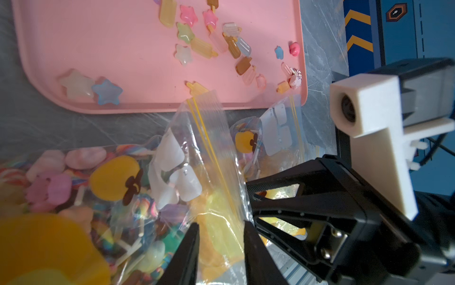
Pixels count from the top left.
Q: Horizontal and vertical move so the jaws point at the pink tray at x=109, y=39? Use a full sentence.
A: Move 3.9 inches to the left and 3.9 inches up to align with the pink tray at x=109, y=39.
Q: Gripper needs to go left or right to reach the ziploc bag at x=86, y=230? Tell me briefly.
A: Left, no doubt.
Q: Approach-axis distance from fingertips to the pink tray at x=109, y=39, please. Tell me briefly.
A: Estimated 4.0 inches.
